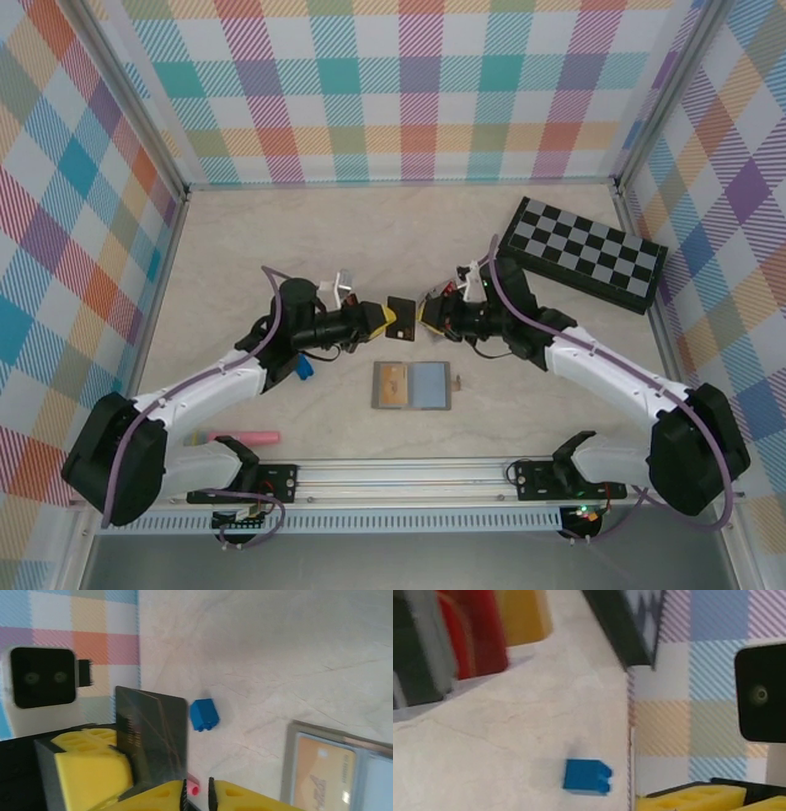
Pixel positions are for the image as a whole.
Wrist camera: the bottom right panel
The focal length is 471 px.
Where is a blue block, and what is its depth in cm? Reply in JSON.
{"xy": [586, 775], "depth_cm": 47.7}
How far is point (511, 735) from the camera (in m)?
0.389
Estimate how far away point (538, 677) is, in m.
0.426
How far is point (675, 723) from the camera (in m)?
0.733
